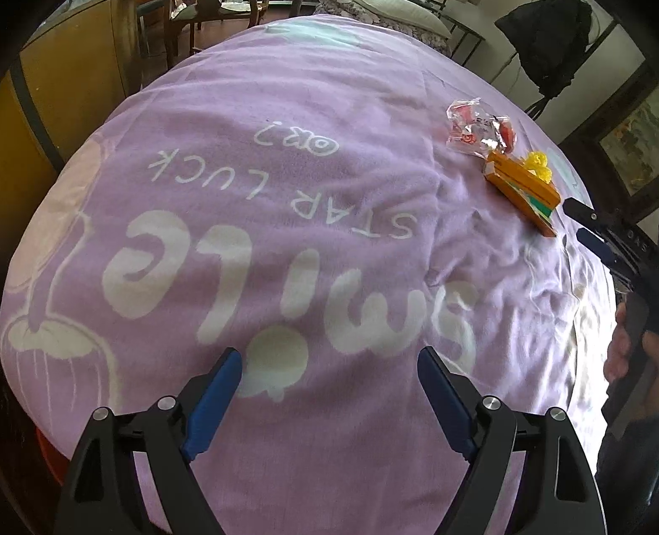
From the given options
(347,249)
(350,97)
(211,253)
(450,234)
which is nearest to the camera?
(211,253)

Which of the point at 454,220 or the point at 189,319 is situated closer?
the point at 189,319

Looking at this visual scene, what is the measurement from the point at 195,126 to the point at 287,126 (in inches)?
2.82

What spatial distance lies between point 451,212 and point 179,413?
209 millimetres

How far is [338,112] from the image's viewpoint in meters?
0.198

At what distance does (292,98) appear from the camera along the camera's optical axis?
0.627 ft

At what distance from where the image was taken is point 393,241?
16.1cm

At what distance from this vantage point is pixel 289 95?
0.627 ft

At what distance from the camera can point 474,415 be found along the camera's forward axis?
0.201ft

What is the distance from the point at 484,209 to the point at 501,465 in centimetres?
21.4

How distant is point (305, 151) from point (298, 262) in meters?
0.085

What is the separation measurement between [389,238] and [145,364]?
6.29 inches

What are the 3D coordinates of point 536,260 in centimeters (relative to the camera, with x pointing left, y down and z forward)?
(-21.0, -1.0, 20.0)

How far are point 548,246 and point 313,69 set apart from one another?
32.9 cm

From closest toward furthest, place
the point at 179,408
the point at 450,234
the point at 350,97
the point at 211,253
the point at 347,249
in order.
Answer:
the point at 179,408 → the point at 211,253 → the point at 347,249 → the point at 450,234 → the point at 350,97

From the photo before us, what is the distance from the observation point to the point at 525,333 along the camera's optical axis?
165 mm

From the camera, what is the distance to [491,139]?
8.54 inches

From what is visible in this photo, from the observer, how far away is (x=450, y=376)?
0.082m

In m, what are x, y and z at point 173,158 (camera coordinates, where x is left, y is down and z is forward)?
(0.107, -0.077, 0.143)

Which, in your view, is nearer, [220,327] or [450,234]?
[220,327]

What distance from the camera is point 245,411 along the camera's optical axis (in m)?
0.107

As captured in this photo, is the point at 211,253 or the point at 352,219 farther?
the point at 352,219

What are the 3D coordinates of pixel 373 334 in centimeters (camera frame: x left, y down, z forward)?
(-2.4, 3.6, 13.6)
